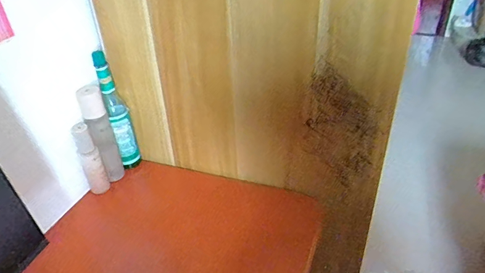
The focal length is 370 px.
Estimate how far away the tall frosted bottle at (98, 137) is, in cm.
69.4
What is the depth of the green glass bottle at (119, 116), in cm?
72.5
